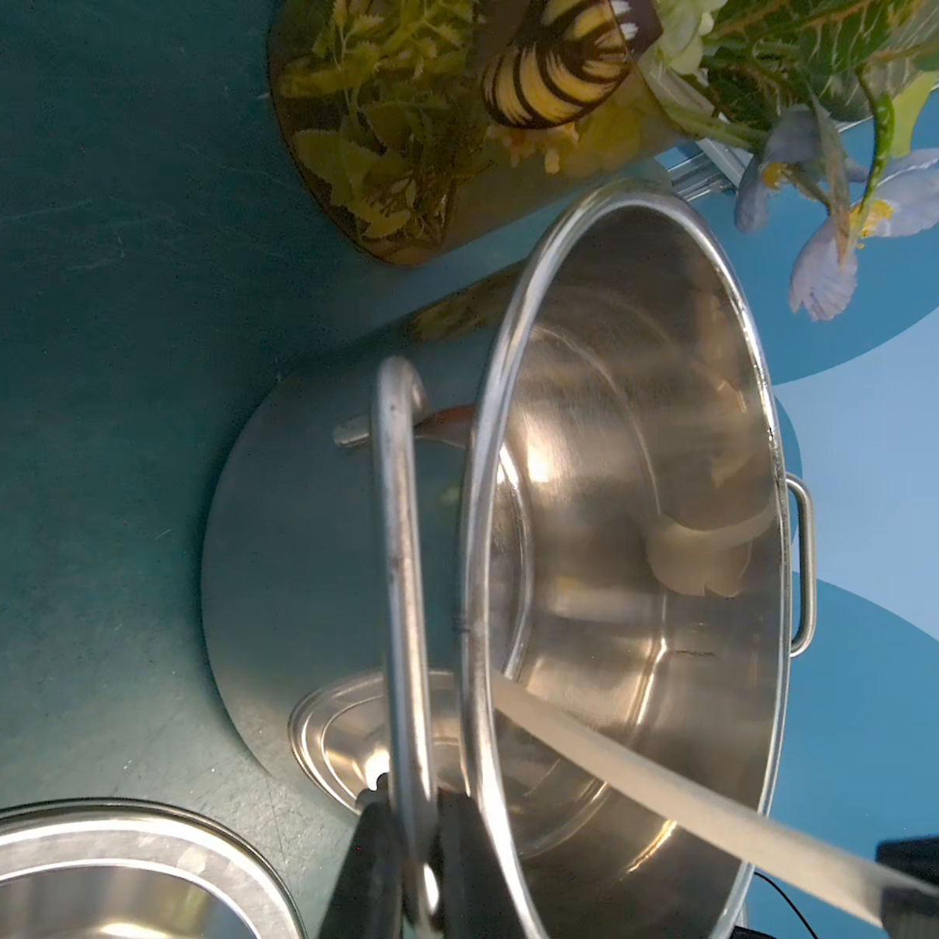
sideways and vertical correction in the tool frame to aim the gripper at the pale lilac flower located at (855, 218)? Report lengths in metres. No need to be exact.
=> Right 0.16 metres, up 0.08 metres.
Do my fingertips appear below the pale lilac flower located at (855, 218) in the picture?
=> Yes.
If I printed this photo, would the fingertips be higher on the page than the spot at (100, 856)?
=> Yes.
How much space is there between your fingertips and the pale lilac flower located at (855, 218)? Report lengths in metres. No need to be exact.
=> 0.23 metres.
